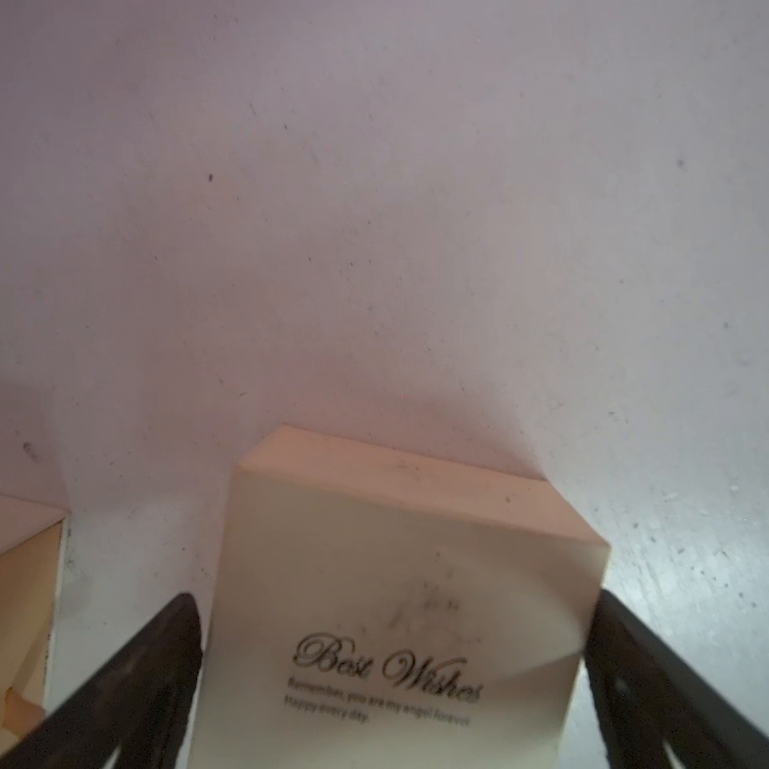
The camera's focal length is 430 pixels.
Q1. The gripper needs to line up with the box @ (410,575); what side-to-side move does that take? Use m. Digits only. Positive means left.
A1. -0.005

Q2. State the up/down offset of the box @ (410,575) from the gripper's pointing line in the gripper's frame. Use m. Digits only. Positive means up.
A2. 0.016

